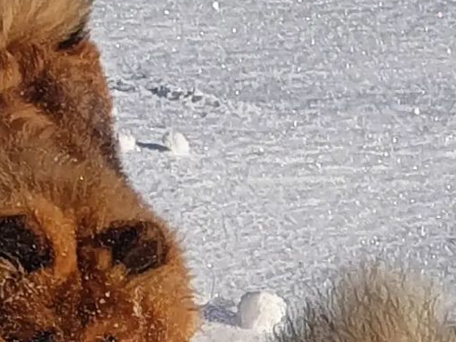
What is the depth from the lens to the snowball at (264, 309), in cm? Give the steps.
Edge pixels: (235, 311), (285, 311)
True size parallel to the image plane ≈ 17.9 cm
Size in pixels = 285 - 235 = 50 px
Focal length ≈ 1440 px
Depth = focal length × true size / size in pixels = 1440 × 17.9 / 50 = 515.5 cm
